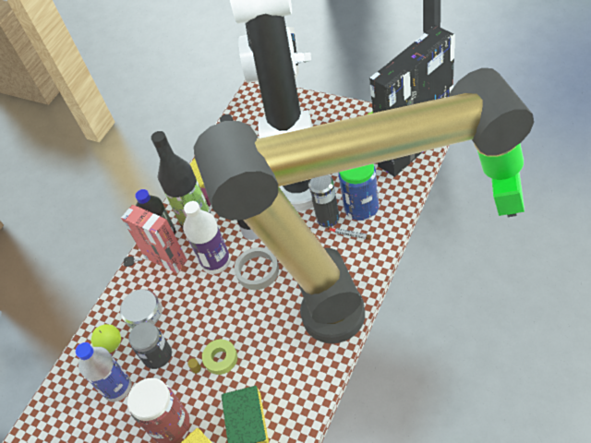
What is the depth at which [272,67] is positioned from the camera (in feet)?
4.561

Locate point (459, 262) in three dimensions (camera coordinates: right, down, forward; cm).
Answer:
(54.1, 13.6, 231.5)

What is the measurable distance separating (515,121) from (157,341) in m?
0.782

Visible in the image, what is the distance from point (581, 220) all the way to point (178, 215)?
1.441m

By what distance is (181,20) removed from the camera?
3328 mm

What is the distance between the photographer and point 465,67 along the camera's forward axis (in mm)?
2845

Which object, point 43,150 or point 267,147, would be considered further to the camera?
point 43,150

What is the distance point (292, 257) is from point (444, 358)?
111.4 cm

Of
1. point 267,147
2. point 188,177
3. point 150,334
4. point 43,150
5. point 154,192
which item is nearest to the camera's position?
point 267,147

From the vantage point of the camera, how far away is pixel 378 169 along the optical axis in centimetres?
165.5

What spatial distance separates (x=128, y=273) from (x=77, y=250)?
1.097 metres

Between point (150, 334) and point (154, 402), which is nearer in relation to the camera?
point (154, 402)

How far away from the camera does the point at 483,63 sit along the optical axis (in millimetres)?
2845

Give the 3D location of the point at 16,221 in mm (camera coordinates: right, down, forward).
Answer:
(-1088, 2, 2730)

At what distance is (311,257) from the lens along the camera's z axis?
3.938 feet

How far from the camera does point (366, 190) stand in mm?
1487

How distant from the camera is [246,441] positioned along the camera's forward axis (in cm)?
127.8
